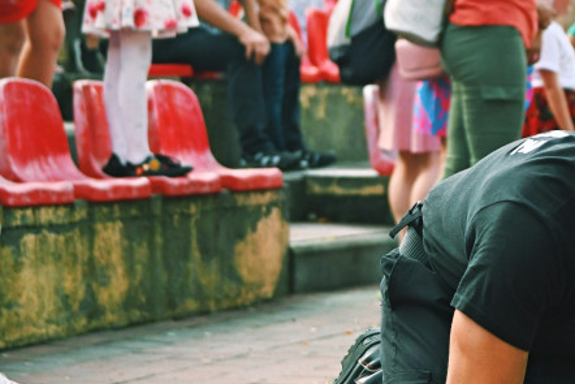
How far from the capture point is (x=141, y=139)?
7637mm

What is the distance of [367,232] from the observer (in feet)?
29.6

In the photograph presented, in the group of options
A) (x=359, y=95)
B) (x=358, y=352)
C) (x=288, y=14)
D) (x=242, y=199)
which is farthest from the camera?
(x=359, y=95)

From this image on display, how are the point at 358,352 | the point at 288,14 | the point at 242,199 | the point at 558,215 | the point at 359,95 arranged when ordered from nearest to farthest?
1. the point at 558,215
2. the point at 358,352
3. the point at 242,199
4. the point at 288,14
5. the point at 359,95

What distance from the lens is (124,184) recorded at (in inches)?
286

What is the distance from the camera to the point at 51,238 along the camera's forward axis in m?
6.91

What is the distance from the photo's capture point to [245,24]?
910 centimetres

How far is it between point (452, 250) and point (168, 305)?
14.4 ft

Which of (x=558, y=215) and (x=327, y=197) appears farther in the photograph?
(x=327, y=197)

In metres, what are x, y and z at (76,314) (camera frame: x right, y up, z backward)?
(-0.93, -0.54, -7.08)

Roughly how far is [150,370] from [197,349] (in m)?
0.52

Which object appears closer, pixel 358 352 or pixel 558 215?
pixel 558 215

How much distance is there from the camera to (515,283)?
9.54 feet

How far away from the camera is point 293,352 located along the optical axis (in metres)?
6.59

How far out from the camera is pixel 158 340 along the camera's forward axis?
23.0ft

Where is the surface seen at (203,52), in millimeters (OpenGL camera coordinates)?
(-471, 786, -9039)

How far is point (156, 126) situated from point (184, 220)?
2.20 ft

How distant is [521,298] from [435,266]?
1.70 feet

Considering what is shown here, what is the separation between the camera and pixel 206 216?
25.6 feet

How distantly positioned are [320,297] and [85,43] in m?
2.22

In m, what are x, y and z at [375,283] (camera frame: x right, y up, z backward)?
(0.49, -0.51, -8.86)

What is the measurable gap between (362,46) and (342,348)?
1.96 m
